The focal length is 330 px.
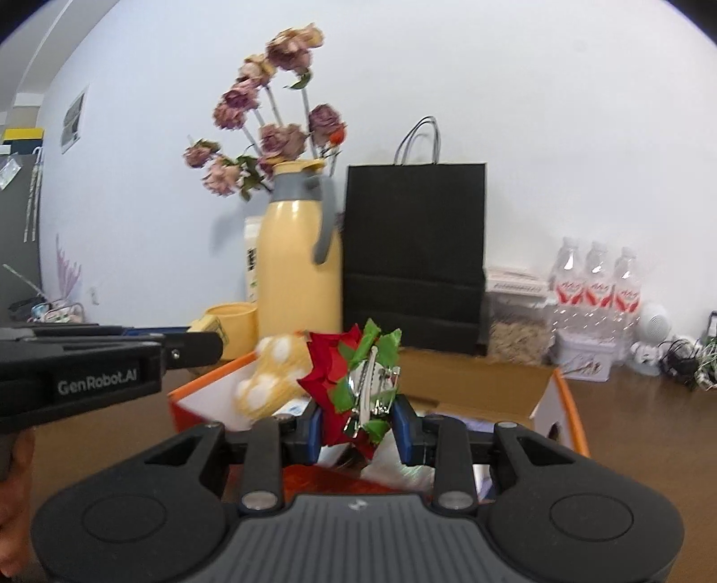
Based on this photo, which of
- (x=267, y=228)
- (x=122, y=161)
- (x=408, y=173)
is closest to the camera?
(x=267, y=228)

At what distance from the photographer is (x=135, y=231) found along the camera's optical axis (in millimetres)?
990

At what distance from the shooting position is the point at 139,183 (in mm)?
932

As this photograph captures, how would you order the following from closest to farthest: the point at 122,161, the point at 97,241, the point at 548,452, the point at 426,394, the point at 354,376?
the point at 548,452 < the point at 354,376 < the point at 426,394 < the point at 122,161 < the point at 97,241

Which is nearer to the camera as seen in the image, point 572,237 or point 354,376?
point 354,376

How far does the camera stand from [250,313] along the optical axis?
0.524m

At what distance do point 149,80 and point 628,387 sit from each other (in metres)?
1.664

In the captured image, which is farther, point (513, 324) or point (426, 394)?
point (513, 324)

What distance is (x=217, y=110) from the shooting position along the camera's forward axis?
512 millimetres

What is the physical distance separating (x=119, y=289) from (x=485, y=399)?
4.505ft

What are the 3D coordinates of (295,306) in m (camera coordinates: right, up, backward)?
(-0.094, 0.025, -0.483)

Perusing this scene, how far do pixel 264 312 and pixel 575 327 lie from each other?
0.539 m

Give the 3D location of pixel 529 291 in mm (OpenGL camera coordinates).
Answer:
(248, 47, -443)

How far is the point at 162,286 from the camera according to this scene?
3.220 ft

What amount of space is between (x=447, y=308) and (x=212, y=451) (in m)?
0.504

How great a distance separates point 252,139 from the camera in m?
0.726

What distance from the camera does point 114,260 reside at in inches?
42.81

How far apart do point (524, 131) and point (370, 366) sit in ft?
2.043

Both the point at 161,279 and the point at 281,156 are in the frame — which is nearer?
the point at 281,156

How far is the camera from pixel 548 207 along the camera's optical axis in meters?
0.531

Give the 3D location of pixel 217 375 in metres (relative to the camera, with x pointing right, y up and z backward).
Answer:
(-0.140, -0.051, -0.307)

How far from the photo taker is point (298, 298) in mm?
481

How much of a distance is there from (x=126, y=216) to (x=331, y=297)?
1046 millimetres
